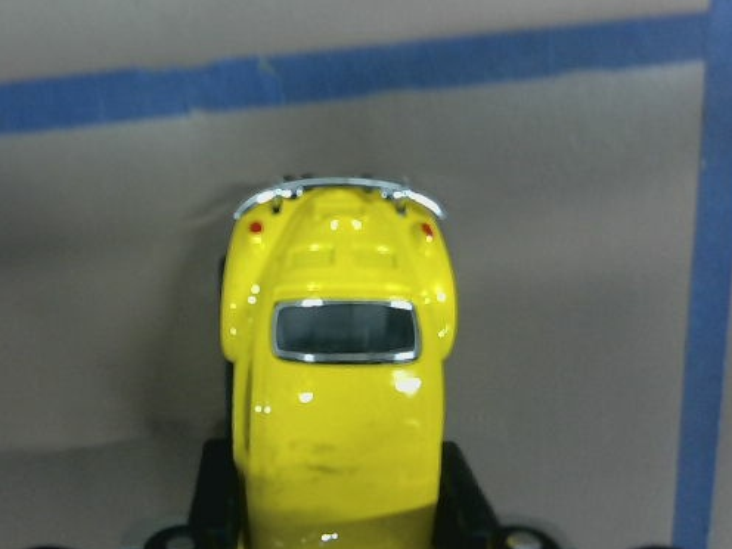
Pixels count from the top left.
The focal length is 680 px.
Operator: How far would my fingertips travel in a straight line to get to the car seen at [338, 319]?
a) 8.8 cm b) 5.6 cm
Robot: b
